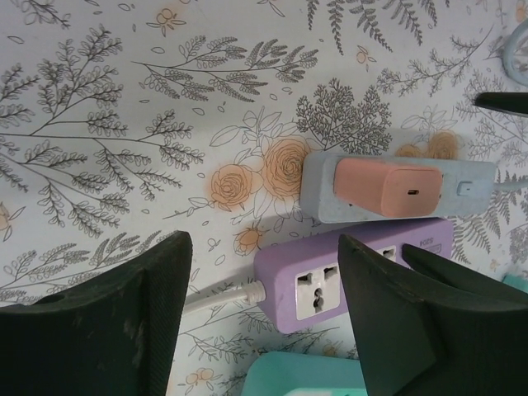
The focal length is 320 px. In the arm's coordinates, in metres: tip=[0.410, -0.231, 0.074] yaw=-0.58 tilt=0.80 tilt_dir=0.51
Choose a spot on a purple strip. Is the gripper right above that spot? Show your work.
Purple strip: at (289, 285)
Where the gripper would land: (223, 213)
Error right in the picture ≈ 0.032 m
Error up in the picture ≈ -0.042 m
Picture right, in the arm's axes = (cos(yaw), sin(yaw)) = (cos(-0.58), sin(-0.58)) = (0.836, -0.548)
Picture up, in the arm's axes = (-sin(yaw), cos(yaw)) = (0.548, 0.836)
Move = error right × picture right + error up × picture up = 0.032 × (0.836, -0.548) + (-0.042) × (0.548, 0.836) = (0.004, -0.053) m
Target = tip + move = (0.410, -0.231) + (0.004, -0.053) = (0.414, -0.284) m
Length of the move = √(0.004² + (-0.053)²) = 0.053 m
Lined up (within 0.02 m)? 0.053 ≥ 0.02, so no
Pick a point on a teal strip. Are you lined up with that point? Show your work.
Teal strip: at (305, 375)
Where the gripper would land: (223, 213)
Error right in the picture ≈ 0.042 m
Error up in the picture ≈ -0.104 m
Picture right, in the arm's axes = (cos(yaw), sin(yaw)) = (cos(-0.58), sin(-0.58)) = (0.836, -0.548)
Picture up, in the arm's axes = (-sin(yaw), cos(yaw)) = (0.548, 0.836)
Move = error right × picture right + error up × picture up = 0.042 × (0.836, -0.548) + (-0.104) × (0.548, 0.836) = (-0.022, -0.110) m
Target = tip + move = (0.410, -0.231) + (-0.022, -0.110) = (0.388, -0.341) m
Length of the move = √((-0.022)² + (-0.110)²) = 0.112 m
Lined up (within 0.02 m)? 0.112 ≥ 0.02, so no
